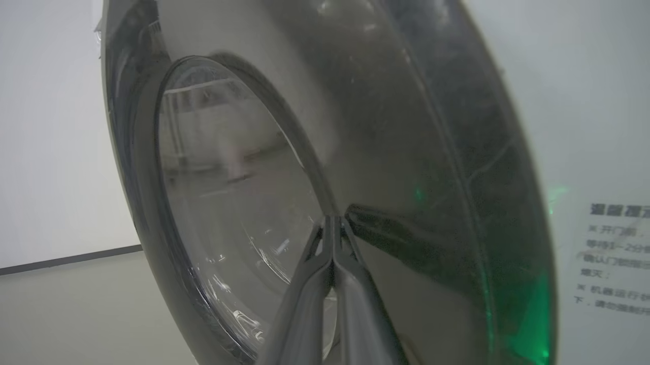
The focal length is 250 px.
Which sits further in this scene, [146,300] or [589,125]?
[146,300]

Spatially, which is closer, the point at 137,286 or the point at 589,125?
the point at 589,125

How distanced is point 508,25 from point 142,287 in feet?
3.99

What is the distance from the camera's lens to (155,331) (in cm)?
70.1

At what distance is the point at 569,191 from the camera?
0.08 meters

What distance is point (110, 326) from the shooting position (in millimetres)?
739

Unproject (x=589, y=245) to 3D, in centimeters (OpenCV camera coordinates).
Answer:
(9.2, 2.2, 8.2)

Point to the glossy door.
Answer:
(405, 126)

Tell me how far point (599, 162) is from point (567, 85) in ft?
0.09

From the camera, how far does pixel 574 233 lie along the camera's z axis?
8.3 centimetres

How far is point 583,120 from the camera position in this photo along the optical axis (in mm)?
75

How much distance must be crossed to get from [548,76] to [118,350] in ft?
3.22

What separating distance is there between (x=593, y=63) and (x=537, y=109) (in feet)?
0.06

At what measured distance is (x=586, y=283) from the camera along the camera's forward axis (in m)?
0.08

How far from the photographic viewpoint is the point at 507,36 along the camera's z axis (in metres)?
0.08

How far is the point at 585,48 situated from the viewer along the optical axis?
0.232ft

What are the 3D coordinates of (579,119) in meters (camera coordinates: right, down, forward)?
(0.082, -0.020, 0.076)
